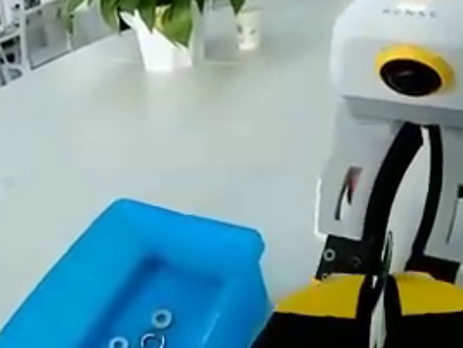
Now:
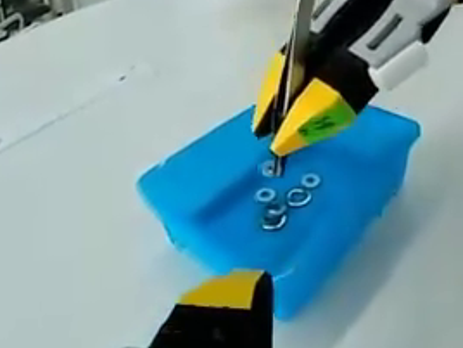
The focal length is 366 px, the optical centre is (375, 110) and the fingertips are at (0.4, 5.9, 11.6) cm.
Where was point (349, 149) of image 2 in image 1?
[193, 271]
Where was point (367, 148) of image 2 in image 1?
[212, 268]
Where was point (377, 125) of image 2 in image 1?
[214, 242]
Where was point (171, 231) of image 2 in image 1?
out of view
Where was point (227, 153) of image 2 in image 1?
[74, 296]
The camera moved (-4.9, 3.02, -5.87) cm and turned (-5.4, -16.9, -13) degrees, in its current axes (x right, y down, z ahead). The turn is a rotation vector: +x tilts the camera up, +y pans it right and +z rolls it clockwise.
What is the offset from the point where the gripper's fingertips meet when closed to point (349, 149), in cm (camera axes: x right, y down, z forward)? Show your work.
In image 1: (193, 271)
Lens distortion: too large to triangulate
Estimated depth ≈ 30.4 cm
Right of the camera = (x - centre x) * depth / focal length = (349 - 375) * 30.4 / 366 = -2.2 cm
Down from the camera = (y - centre y) * depth / focal length = (149 - 110) * 30.4 / 366 = 3.2 cm
From the fingertips = (right, down, depth) - fingertips = (-2.2, 3.2, 30.4) - (0.4, 5.9, 11.6) = (-2.6, -2.7, 18.8) cm
If I closed now, would that point be between the fingertips? no
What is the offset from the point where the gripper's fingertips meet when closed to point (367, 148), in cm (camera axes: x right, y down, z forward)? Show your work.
In image 1: (212, 268)
Lens distortion: too large to triangulate
Estimated depth ≈ 29.3 cm
Right of the camera = (x - centre x) * depth / focal length = (367 - 375) * 29.3 / 366 = -0.6 cm
Down from the camera = (y - centre y) * depth / focal length = (148 - 110) * 29.3 / 366 = 3.0 cm
From the fingertips = (right, down, depth) - fingertips = (-0.6, 3.0, 29.3) - (0.4, 5.9, 11.6) = (-1.0, -2.9, 17.7) cm
If I closed now, would that point be between the fingertips? no
